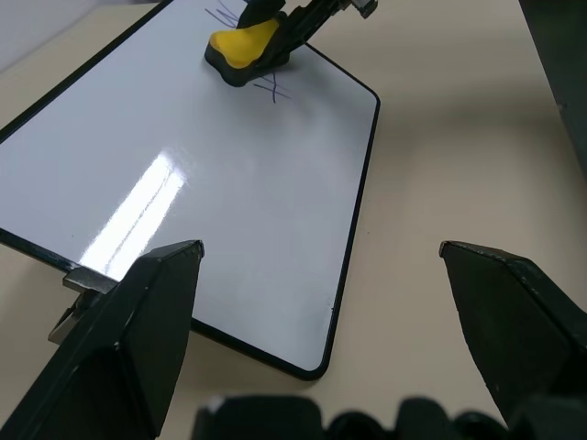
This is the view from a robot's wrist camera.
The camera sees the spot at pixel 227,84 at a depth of 25.8 centimetres.
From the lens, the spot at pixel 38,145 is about 16.7 centimetres away.
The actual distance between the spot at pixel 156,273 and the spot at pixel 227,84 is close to 21.7 centimetres.
